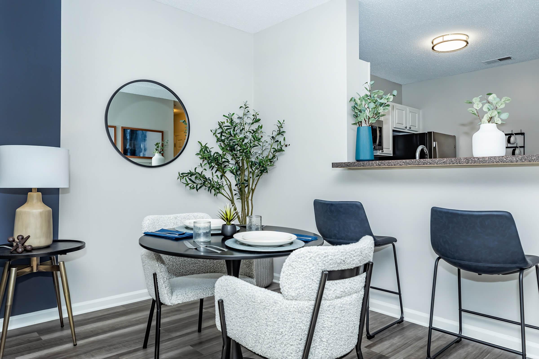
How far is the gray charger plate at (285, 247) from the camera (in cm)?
165.1
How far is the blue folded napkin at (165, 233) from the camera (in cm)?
194.6
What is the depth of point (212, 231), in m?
2.12
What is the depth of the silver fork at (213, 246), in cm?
172.8
